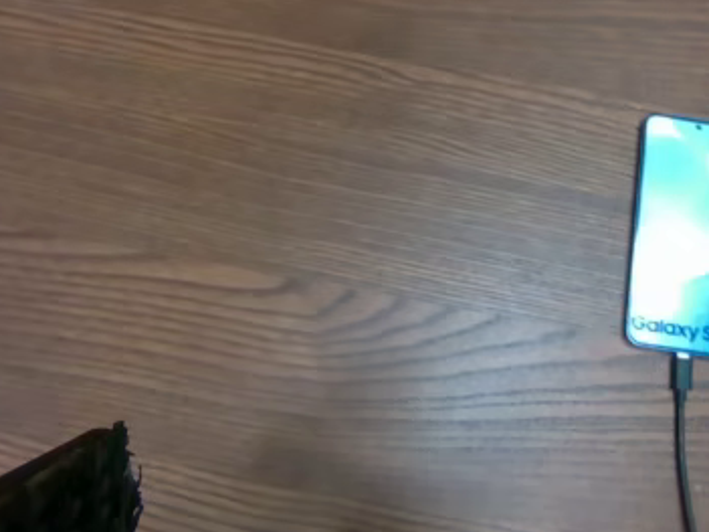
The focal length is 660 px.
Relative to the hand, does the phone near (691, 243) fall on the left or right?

Right, no doubt.

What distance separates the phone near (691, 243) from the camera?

The phone near (691, 243) sits about 0.427 m away.

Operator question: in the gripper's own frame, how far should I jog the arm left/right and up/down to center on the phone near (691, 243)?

Move 0.159 m to the right and 0.121 m down.

